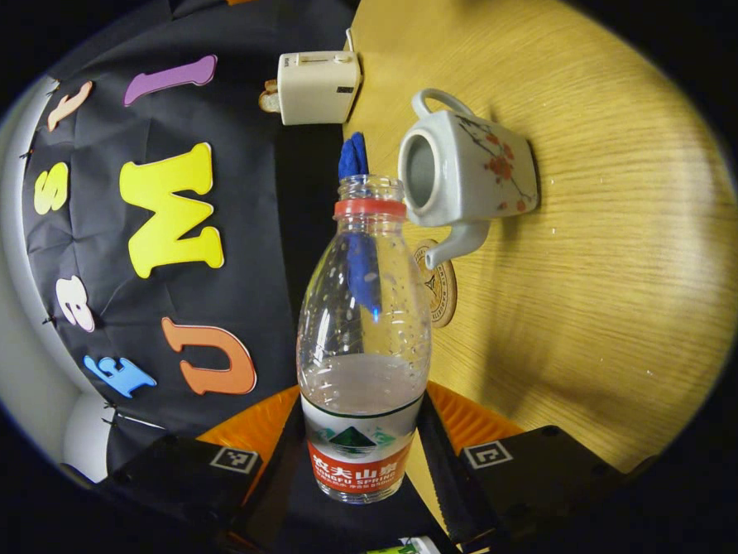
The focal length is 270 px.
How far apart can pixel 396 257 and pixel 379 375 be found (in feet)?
0.160

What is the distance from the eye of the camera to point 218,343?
0.616 m

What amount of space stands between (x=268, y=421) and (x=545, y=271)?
156 mm

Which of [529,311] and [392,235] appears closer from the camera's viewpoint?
[392,235]

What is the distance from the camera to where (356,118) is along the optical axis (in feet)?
1.440

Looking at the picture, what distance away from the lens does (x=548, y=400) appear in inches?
4.34

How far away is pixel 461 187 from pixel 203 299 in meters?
0.674

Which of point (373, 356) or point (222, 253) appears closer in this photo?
point (373, 356)

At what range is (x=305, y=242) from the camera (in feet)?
1.942

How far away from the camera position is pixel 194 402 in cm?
63.9

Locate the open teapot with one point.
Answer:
[465, 171]

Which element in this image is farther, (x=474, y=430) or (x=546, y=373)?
(x=546, y=373)

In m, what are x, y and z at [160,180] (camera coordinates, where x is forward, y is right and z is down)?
(0.468, -0.521, -0.274)

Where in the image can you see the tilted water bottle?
(363, 338)

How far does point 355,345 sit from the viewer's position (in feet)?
0.288

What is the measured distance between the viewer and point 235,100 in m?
0.448

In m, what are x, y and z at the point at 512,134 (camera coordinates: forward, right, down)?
(0.099, 0.072, -0.080)

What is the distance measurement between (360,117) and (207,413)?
3.404ft

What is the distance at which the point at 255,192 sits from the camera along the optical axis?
0.538 meters
